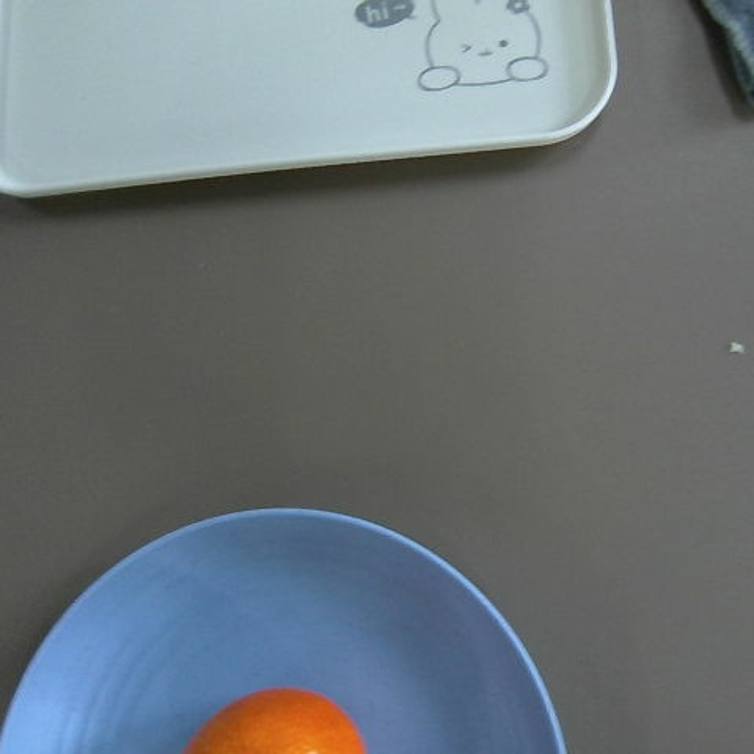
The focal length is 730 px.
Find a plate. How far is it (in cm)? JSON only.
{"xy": [241, 603], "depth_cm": 30.2}
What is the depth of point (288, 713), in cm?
25.9
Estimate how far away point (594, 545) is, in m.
0.31
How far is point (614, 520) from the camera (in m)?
0.31
